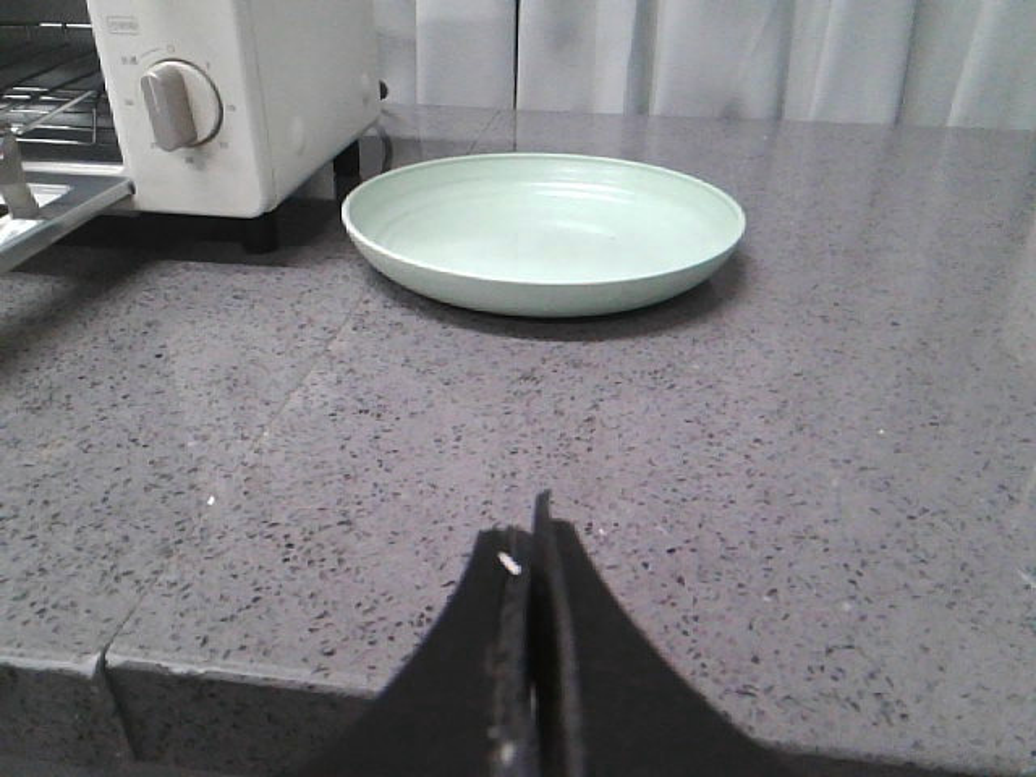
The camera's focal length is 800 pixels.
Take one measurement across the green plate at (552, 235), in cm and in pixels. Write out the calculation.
Physical size ~ 18.0 cm
Edges: (350, 235), (740, 235)
Apparent size = 740 - 350 = 390 px
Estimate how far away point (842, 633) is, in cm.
19.8
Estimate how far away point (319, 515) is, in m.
0.233
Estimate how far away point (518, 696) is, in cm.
8.7
